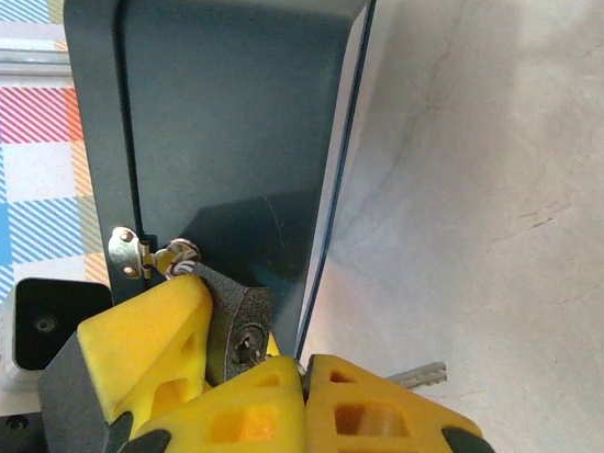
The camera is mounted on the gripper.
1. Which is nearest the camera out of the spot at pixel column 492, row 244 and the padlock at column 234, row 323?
the padlock at column 234, row 323
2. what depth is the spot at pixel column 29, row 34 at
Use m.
about 0.590 metres
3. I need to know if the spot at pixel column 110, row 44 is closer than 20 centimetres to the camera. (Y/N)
Y
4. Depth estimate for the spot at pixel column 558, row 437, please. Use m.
about 0.156 metres
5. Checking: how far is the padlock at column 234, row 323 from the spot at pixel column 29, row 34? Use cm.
about 66.5 centimetres
